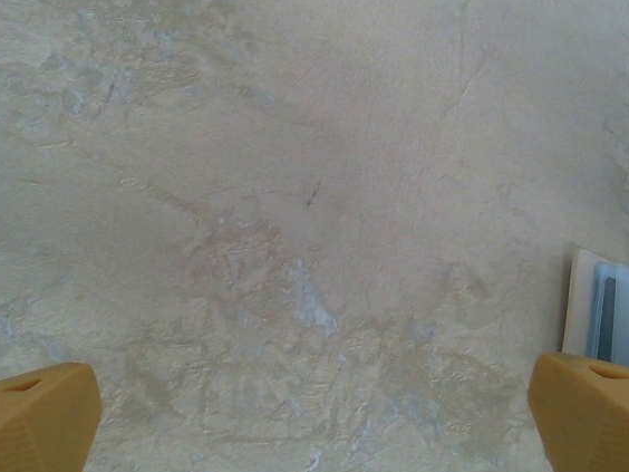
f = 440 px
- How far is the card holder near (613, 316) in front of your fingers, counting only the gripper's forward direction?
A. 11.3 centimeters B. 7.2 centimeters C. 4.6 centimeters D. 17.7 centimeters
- A. 11.3 centimeters
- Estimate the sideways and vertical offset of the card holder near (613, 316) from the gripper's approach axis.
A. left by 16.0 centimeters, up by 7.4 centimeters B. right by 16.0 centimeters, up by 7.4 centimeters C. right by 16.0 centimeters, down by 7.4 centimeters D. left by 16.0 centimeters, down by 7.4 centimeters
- C. right by 16.0 centimeters, down by 7.4 centimeters
